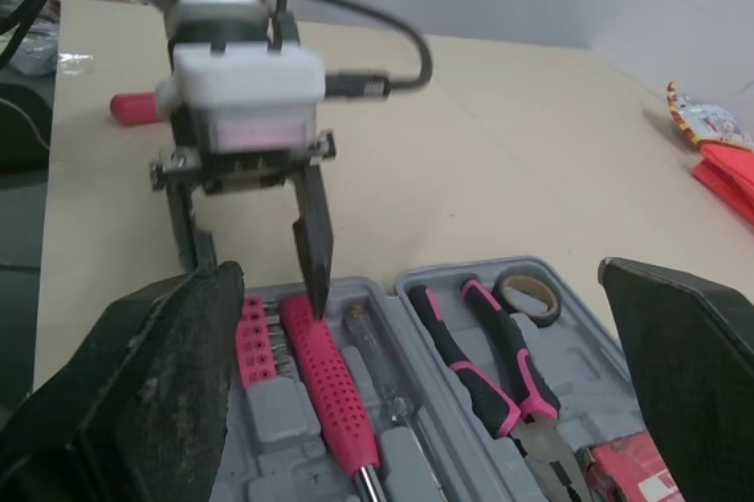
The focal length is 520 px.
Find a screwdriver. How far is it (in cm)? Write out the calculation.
Position in the image: (339, 408)
Edge pixels: (326, 442), (372, 425)
Span in pixels = sqrt((372 - 326)^2 + (442 - 425)^2) = 49 px
Actual span ≈ 2.1 cm
Distance = focal length * actual span / span in pixels = 520 * 2.1 / 49 = 22.3 cm
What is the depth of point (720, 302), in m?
0.069
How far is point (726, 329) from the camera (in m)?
0.066
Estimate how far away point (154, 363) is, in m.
0.061
